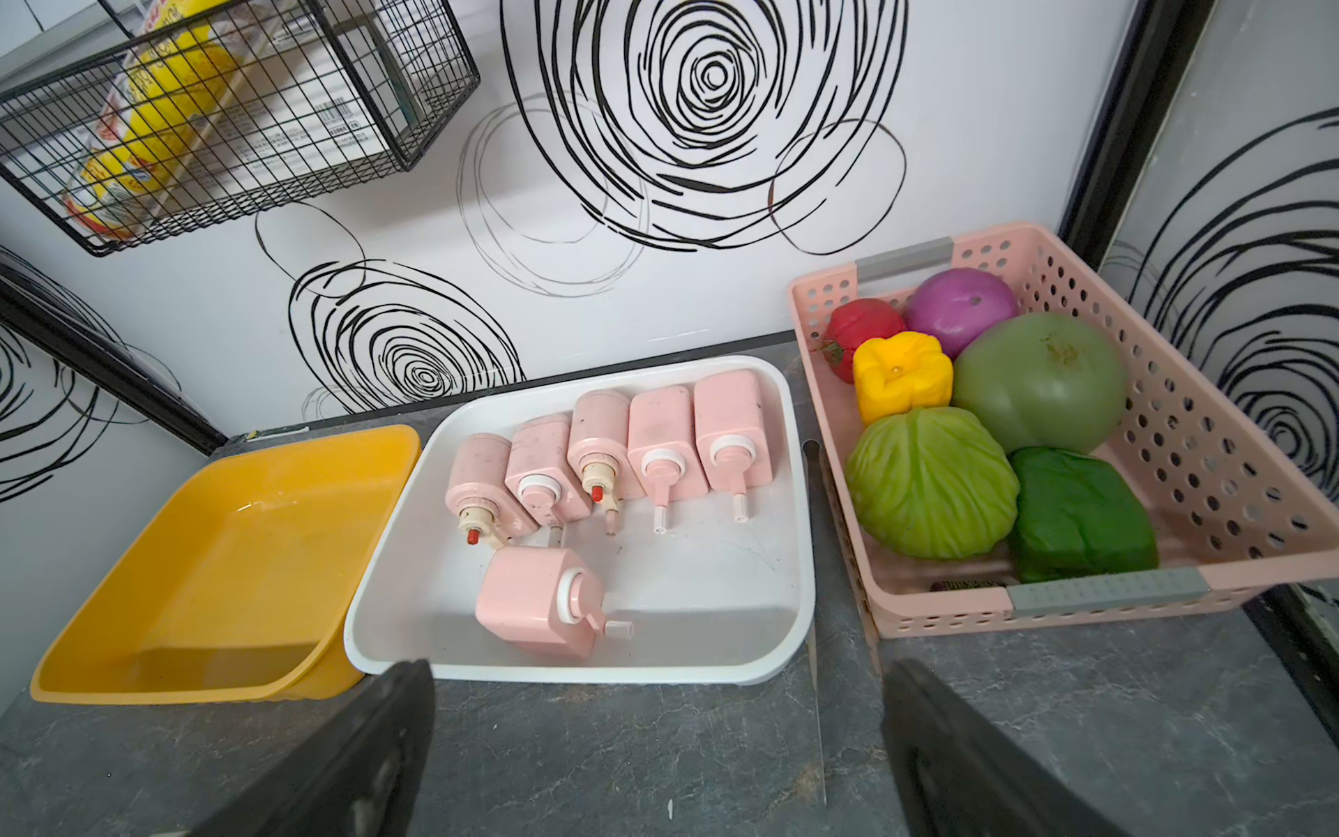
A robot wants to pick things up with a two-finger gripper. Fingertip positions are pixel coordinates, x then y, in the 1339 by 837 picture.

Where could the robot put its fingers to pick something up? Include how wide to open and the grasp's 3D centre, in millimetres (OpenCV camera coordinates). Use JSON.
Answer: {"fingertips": [[500, 656], [593, 557]], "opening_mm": 89, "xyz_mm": [-78, 129, 342]}

